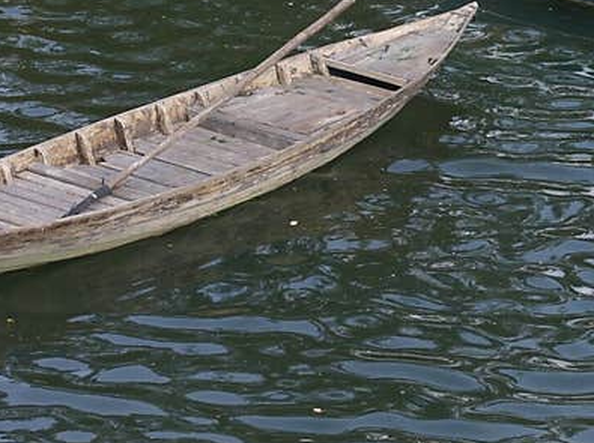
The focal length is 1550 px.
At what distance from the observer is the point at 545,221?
14.7 m

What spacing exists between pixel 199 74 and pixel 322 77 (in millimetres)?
1568

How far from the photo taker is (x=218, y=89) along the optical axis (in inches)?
635

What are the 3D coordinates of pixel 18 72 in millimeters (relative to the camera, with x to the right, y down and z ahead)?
(-3134, -1687, 17861)

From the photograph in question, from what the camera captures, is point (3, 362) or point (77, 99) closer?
point (3, 362)

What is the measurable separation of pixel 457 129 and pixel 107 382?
5580 millimetres

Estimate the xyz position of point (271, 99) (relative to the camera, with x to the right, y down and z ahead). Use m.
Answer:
(-0.27, -1.28, 16.38)

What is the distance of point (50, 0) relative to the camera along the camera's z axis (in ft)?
64.3

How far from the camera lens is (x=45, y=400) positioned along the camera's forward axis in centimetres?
1248

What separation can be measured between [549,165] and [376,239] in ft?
7.52

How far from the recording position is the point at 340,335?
13.1 meters

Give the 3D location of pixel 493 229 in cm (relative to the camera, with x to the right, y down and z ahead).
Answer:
(187, 7, 1461)

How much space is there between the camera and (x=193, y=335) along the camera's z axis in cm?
1322

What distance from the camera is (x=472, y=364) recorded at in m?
12.6

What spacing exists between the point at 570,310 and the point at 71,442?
14.3 feet

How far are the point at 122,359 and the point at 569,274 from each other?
402 cm

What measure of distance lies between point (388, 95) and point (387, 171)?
815 millimetres

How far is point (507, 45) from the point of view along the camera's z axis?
18434 millimetres

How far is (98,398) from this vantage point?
1245 cm

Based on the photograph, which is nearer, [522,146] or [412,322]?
[412,322]

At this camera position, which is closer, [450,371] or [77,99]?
[450,371]
